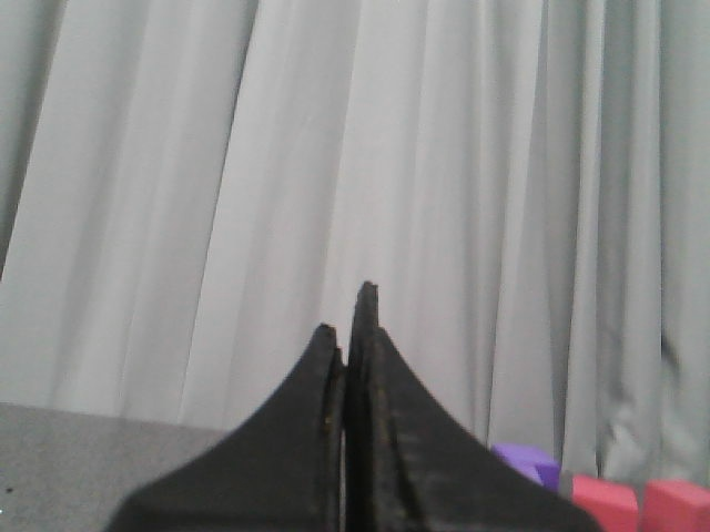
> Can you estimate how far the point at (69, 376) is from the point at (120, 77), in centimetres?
About 44.6 centimetres
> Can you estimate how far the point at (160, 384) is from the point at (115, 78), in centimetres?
About 45.7 centimetres
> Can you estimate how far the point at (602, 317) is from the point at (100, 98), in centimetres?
About 81.0 centimetres
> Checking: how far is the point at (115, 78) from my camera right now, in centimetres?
About 81.9 centimetres
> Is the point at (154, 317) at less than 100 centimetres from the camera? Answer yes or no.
Yes
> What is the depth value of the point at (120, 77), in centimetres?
About 82.3 centimetres
